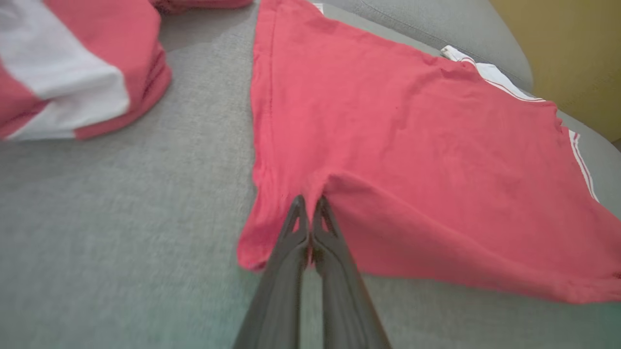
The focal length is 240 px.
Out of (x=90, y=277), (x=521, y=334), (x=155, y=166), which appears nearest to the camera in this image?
(x=90, y=277)

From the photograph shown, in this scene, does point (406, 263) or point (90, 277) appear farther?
point (406, 263)

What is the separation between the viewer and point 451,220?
0.591 ft

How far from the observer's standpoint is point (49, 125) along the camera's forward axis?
10.7 cm

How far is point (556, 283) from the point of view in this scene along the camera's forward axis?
0.591 feet

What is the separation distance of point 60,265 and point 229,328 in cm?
8.4

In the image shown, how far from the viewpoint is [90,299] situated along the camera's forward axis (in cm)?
10.3

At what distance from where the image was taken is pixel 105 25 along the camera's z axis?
0.427 ft

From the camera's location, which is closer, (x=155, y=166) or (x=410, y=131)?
(x=155, y=166)

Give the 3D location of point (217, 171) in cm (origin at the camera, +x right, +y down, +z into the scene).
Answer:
(-5.7, -0.8, 14.4)

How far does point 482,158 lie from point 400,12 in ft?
1.30

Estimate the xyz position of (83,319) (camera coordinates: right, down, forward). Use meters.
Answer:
(-0.102, 0.061, 0.100)

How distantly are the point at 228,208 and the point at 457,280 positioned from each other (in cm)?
16.0

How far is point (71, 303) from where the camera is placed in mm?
101

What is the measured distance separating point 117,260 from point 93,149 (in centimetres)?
6.5

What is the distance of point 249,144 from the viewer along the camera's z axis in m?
0.16

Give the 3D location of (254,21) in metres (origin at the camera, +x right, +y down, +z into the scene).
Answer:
(-0.054, -0.158, 0.225)

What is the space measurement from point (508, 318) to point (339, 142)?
0.18 m

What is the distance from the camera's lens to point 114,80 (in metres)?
0.12

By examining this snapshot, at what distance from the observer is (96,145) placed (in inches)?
5.09

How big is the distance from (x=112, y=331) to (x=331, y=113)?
186 millimetres

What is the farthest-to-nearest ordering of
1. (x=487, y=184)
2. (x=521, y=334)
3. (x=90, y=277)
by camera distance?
1. (x=487, y=184)
2. (x=521, y=334)
3. (x=90, y=277)

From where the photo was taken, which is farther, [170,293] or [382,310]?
[382,310]
